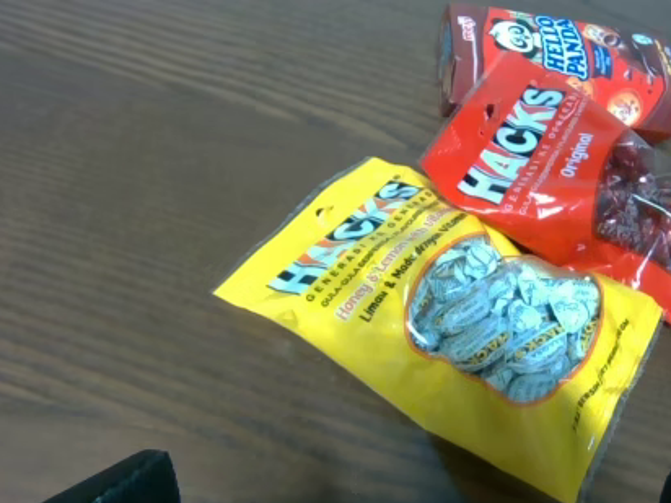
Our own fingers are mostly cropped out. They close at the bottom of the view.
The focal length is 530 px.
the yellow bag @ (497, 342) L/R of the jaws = right
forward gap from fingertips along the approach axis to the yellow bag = 91 mm
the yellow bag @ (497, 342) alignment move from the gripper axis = right by 30 mm, then down by 26 mm
